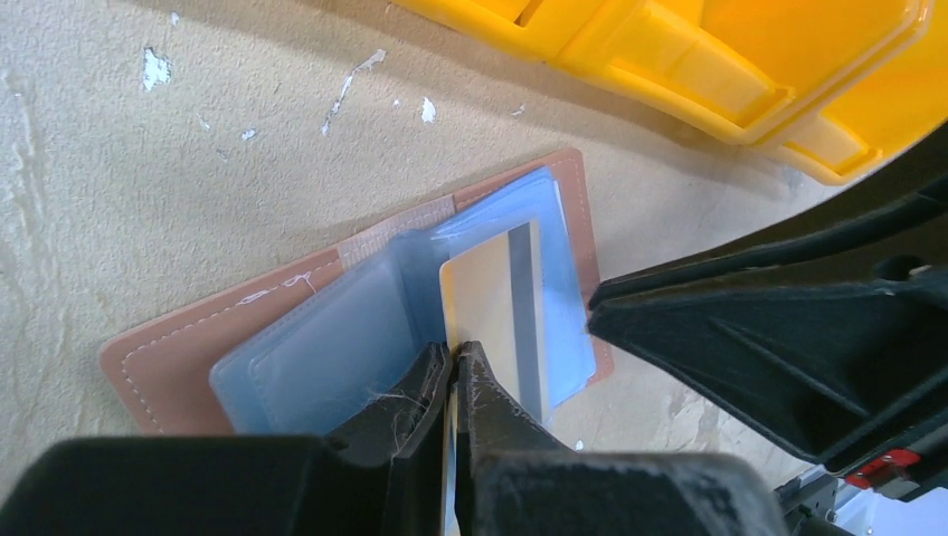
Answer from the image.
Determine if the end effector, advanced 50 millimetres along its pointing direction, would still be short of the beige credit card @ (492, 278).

no

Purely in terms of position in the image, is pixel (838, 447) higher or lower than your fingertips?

lower

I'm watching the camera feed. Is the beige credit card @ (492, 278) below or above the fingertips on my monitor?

above

